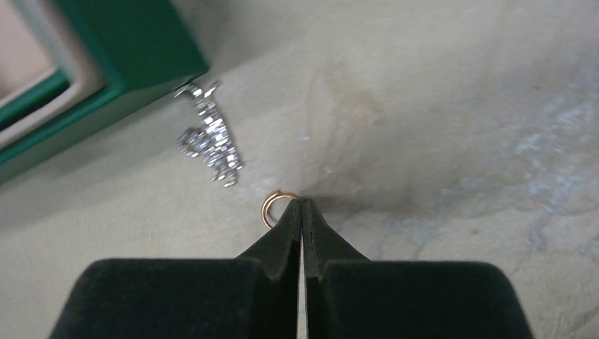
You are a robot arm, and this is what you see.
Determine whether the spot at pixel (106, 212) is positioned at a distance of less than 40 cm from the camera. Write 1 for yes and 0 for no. 1
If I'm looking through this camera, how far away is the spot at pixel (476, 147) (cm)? The depth is 13 cm.
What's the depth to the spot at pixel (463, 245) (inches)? Looks like 6 in.
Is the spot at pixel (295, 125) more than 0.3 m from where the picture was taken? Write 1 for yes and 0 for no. 0
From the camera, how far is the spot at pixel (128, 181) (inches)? The camera is 6 in from the spot at pixel (128, 181).
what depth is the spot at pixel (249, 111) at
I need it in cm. Somewhere near 14 cm.
